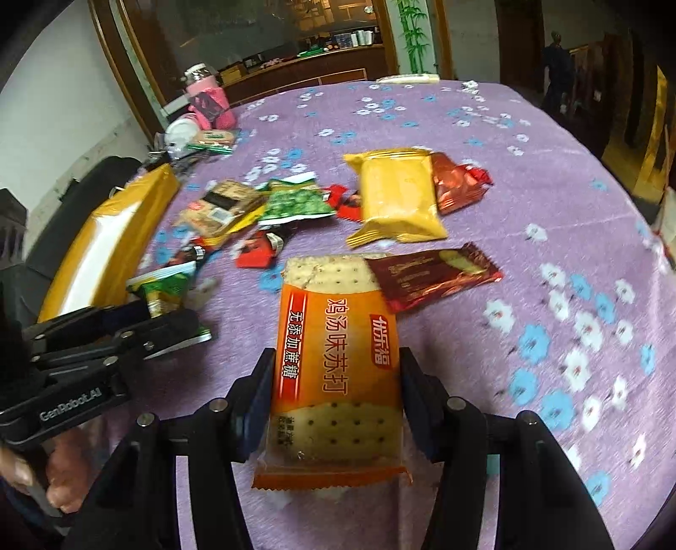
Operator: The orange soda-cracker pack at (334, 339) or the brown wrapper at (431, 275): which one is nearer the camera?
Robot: From the camera's viewpoint, the closer of the orange soda-cracker pack at (334, 339) and the brown wrapper at (431, 275) is the orange soda-cracker pack.
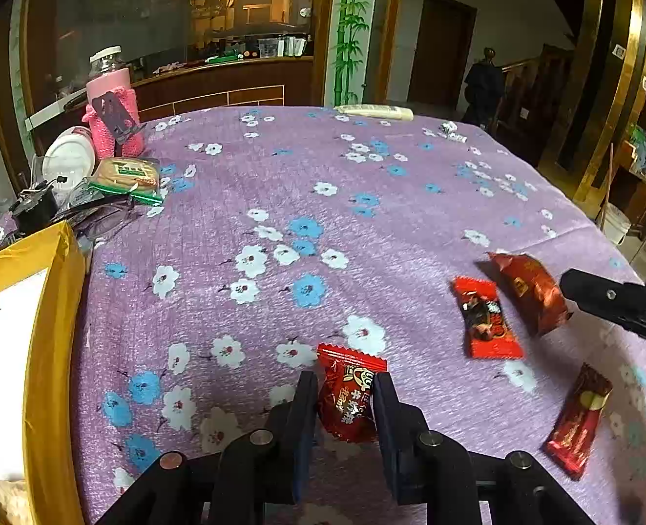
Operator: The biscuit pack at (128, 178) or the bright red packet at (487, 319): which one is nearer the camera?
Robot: From the camera's viewpoint, the closer of the biscuit pack at (128, 178) and the bright red packet at (487, 319) is the bright red packet.
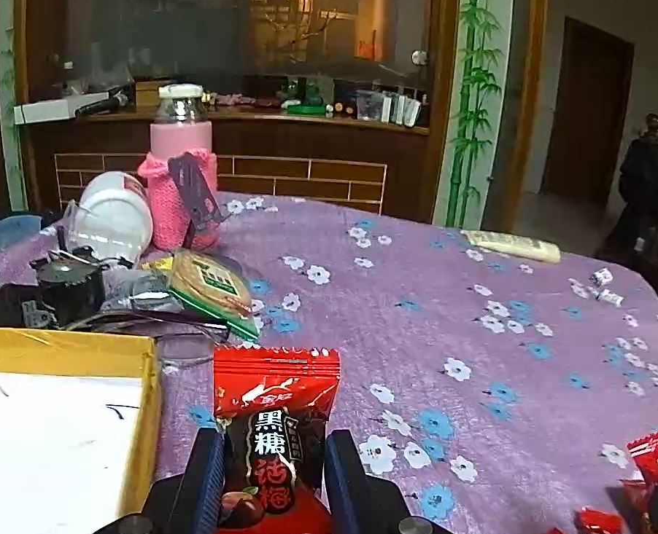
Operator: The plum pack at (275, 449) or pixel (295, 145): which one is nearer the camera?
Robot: From the camera's viewpoint, the closer of the plum pack at (275, 449) and pixel (295, 145) is the plum pack at (275, 449).
